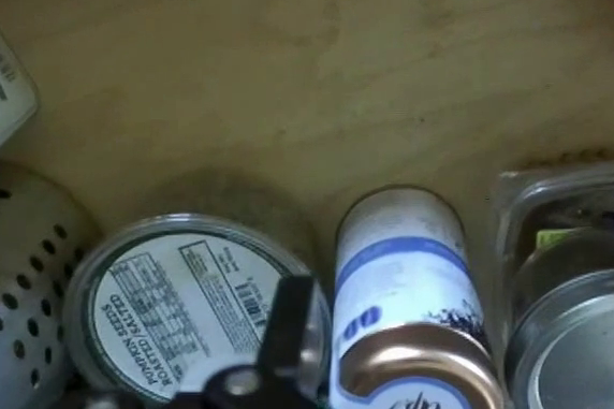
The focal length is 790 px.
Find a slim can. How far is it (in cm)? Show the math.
Location: (395, 276)
Edges: (333, 324), (483, 330)
Span in the image = sqrt((483 - 333)**2 + (330 - 324)**2) = 150 px
Physical span ~ 6.0 cm
Distance from the camera = focal length * physical span / span in the image = 790 * 6.0 / 150 = 31.6 cm
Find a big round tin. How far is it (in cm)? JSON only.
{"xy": [181, 305], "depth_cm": 35.1}
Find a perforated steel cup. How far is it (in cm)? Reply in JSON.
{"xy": [25, 288], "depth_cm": 33.0}
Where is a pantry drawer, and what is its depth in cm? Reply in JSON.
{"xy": [336, 9], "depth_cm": 36.2}
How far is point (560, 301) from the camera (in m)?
0.296
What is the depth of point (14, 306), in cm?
31.9
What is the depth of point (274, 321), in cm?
13.5
